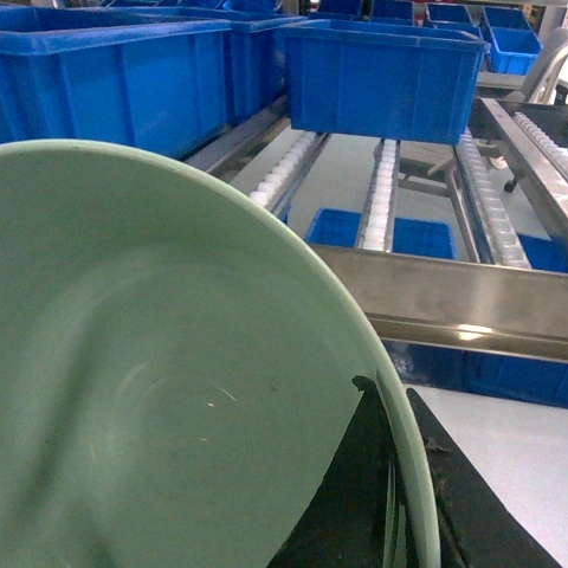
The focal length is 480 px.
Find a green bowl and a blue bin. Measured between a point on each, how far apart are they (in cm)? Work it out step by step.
Green bowl: at (163, 352), depth ≈ 11.4 cm
Blue bin: at (342, 97), depth ≈ 86.6 cm
Difference across the image ≈ 37.4 cm
Depth difference = 86.6 − 11.4 = 75.2 cm
Straight-line distance = √(difference across the image² + depth difference²) = √(37.4² + 75.2²) = 84.0 cm
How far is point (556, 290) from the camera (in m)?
0.433
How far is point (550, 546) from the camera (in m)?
0.429
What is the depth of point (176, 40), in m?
0.597
